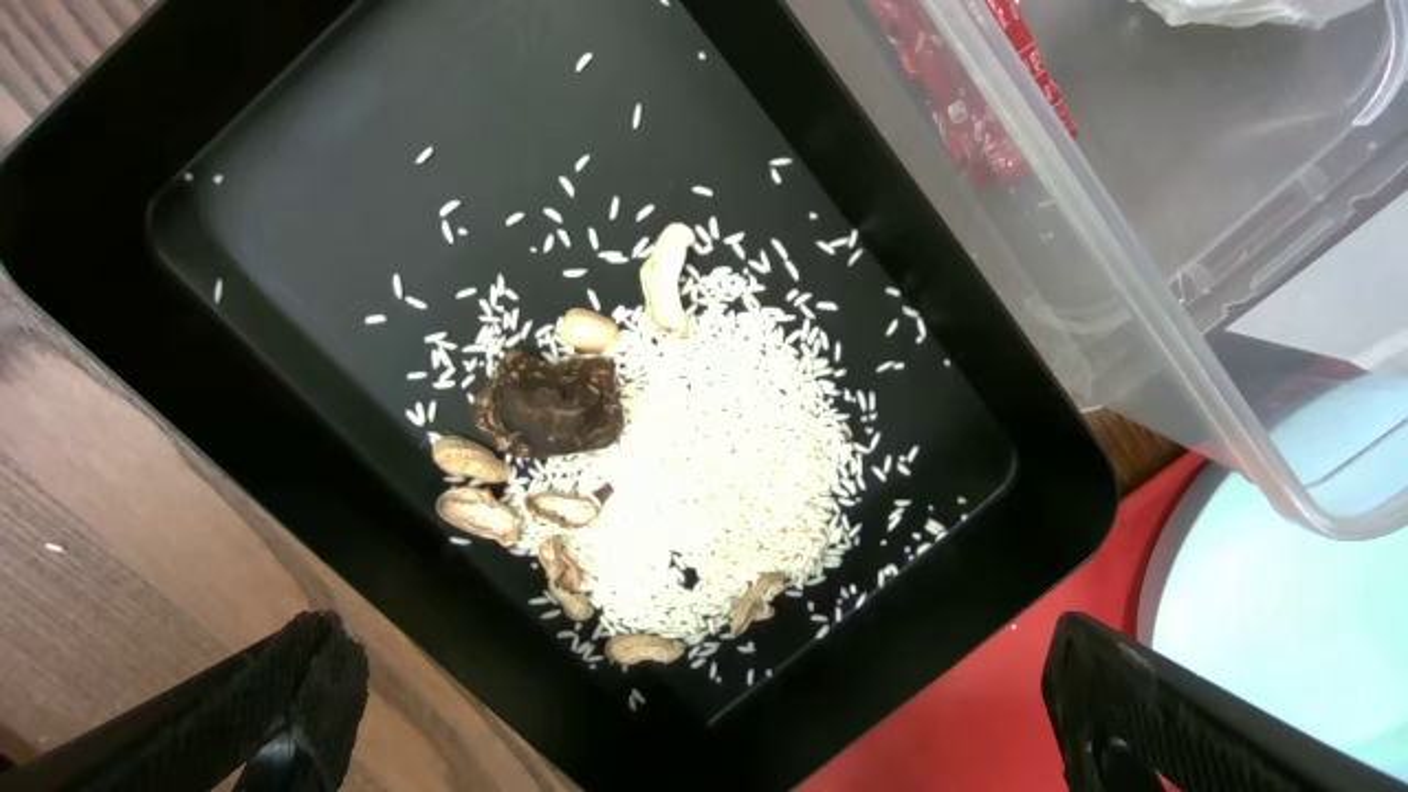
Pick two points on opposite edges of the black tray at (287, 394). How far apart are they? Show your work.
Actual size ≈ 18.8 cm
Edges: (348, 578), (817, 55)
Size in pixels = √((817 - 348)² + (578 - 55)²) = 702 px
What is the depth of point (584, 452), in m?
0.230
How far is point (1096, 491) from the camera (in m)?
0.215
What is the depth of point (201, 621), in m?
0.237
